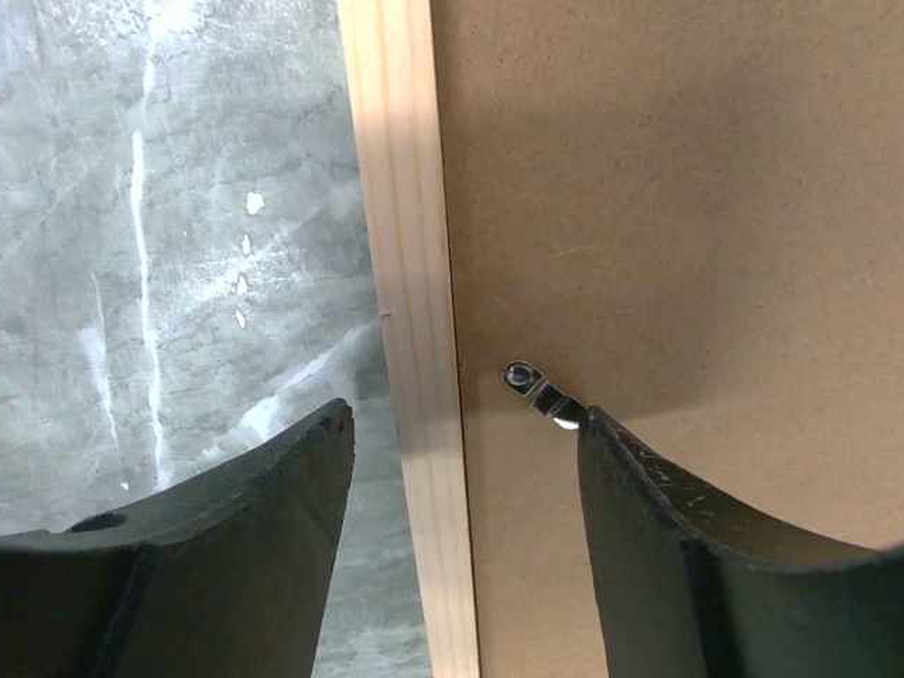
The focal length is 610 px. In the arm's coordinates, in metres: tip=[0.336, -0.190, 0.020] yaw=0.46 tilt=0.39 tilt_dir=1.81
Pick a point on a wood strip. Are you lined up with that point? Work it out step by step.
Wood strip: at (384, 27)
Spot straight below the gripper: (465, 414)
Offset right in the picture ≈ -0.013 m
Offset up in the picture ≈ 0.084 m
Picture right, in the arm's axes = (cos(yaw), sin(yaw)) = (cos(0.46), sin(0.46)) = (0.896, 0.444)
Picture up, in the arm's axes = (-sin(yaw), cos(yaw)) = (-0.444, 0.896)
Move = offset right * picture right + offset up * picture up = -0.013 * (0.896, 0.444) + 0.084 * (-0.444, 0.896) = (-0.049, 0.069) m
New position = tip + move = (0.336, -0.190) + (-0.049, 0.069) = (0.287, -0.121) m
Distance to move = sqrt((-0.049)^2 + 0.069^2) = 0.085 m
Lined up (within 0.02 m)? 0.085 >= 0.02, so no
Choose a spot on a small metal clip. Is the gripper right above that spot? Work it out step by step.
Small metal clip: at (560, 408)
Spot straight below the gripper: (465, 414)
Offset right in the picture ≈ 0.025 m
Offset up in the picture ≈ -0.002 m
Picture right, in the arm's axes = (cos(yaw), sin(yaw)) = (cos(0.46), sin(0.46)) = (0.896, 0.444)
Picture up, in the arm's axes = (-sin(yaw), cos(yaw)) = (-0.444, 0.896)
Move = offset right * picture right + offset up * picture up = 0.025 * (0.896, 0.444) + (-0.002) * (-0.444, 0.896) = (0.023, 0.009) m
New position = tip + move = (0.336, -0.190) + (0.023, 0.009) = (0.359, -0.181) m
Distance to move = sqrt(0.023^2 + 0.009^2) = 0.025 m
Lined up (within 0.02 m)? 0.025 >= 0.02, so no
